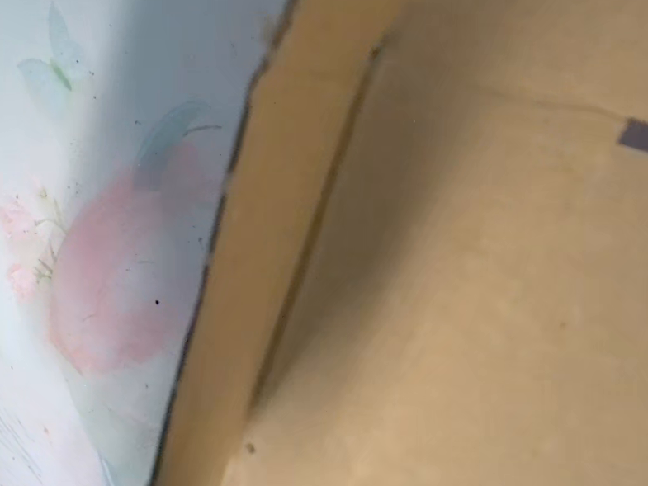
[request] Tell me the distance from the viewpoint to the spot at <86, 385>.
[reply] 12.1 inches
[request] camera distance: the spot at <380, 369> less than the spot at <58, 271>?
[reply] yes
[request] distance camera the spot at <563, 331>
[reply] 6.9 inches
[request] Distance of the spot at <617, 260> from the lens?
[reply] 6.6 inches
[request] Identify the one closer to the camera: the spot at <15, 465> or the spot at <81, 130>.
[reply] the spot at <81, 130>
